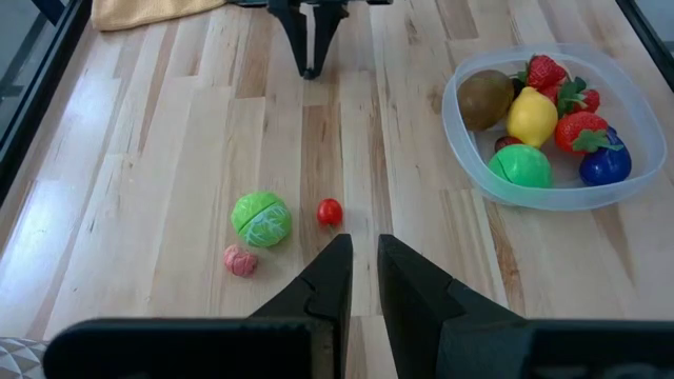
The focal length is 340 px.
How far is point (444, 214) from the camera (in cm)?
30.9
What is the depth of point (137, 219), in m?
0.329
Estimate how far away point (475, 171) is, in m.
0.305
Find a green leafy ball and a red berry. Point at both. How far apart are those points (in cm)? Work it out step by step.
Green leafy ball: pixel (260, 219), depth: about 27.9 cm
Red berry: pixel (330, 212), depth: about 30.1 cm
Difference in the image plane: about 5.6 cm
Depth difference = 30.1 - 27.9 = 2.2 cm
Straight-line distance = sqrt(difference in the image plane^2 + depth difference^2) = sqrt(5.6^2 + 2.2^2) = 6.0 cm
